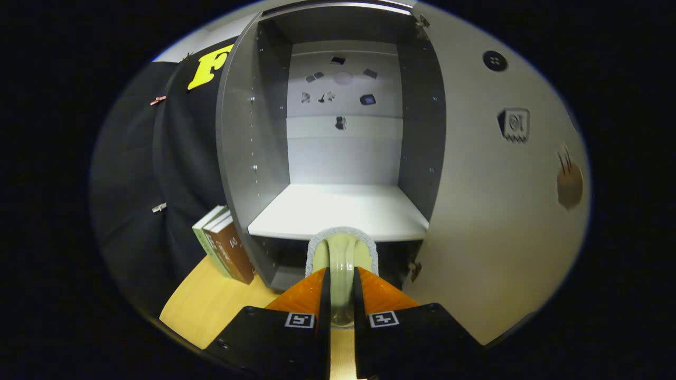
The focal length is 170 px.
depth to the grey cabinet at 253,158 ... 0.310 m
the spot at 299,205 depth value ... 0.394 m
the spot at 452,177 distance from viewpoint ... 0.213 m
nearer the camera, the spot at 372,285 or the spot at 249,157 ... the spot at 372,285
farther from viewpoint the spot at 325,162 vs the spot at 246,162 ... the spot at 325,162
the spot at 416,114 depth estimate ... 0.343 m
